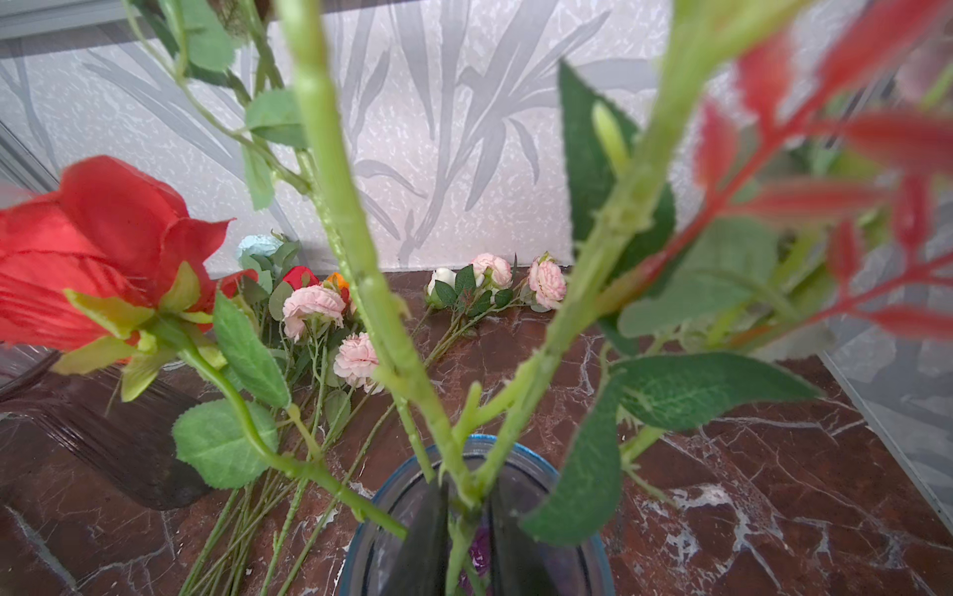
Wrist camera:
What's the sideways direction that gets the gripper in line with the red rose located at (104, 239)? left
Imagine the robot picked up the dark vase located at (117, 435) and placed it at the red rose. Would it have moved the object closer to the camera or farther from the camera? closer
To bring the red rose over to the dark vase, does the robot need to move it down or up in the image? down
